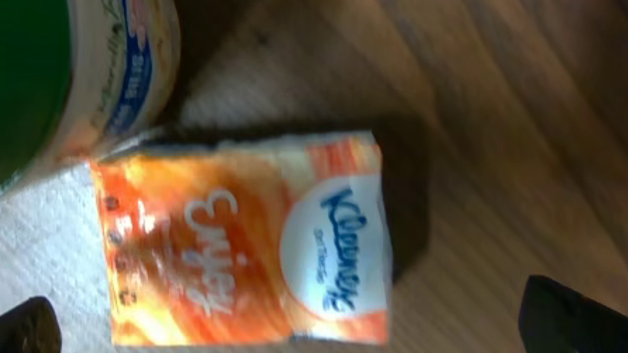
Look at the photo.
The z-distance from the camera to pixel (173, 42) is 11.4 cm.
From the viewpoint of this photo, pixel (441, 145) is 13.1 cm away.
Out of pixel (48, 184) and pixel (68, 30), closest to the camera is pixel (68, 30).
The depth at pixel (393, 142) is 13.1 cm.
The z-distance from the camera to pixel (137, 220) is 10.8 cm.
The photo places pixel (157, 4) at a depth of 10.2 cm.
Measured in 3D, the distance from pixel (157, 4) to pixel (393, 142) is 7.2 cm.
